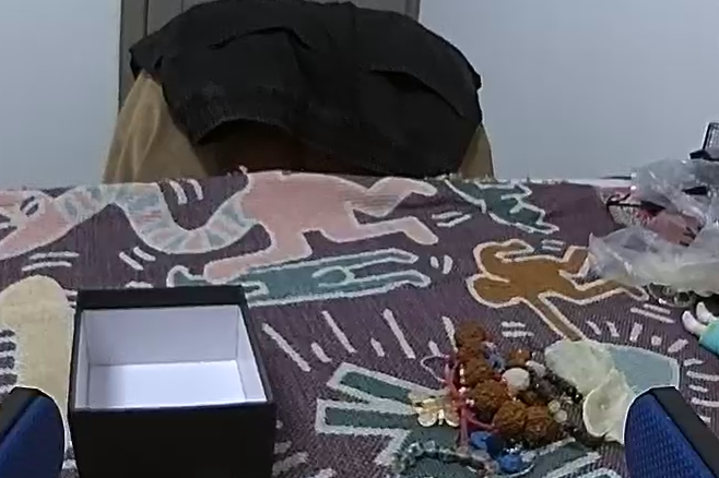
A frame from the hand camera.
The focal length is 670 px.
Depth to the black garment near (362, 84), please.
(a) 91 centimetres
(b) 178 centimetres
(c) 350 centimetres
(d) 685 centimetres

(a) 91 centimetres

Please estimate the real-world length of the black garment near (362, 84), taking its longest visible dimension.
(a) 285 centimetres
(b) 159 centimetres
(c) 89 centimetres
(d) 49 centimetres

(d) 49 centimetres

What is the distance between the camera and the black box near (143, 419)?
(a) 86 centimetres
(b) 51 centimetres
(c) 146 centimetres
(d) 30 centimetres

(d) 30 centimetres

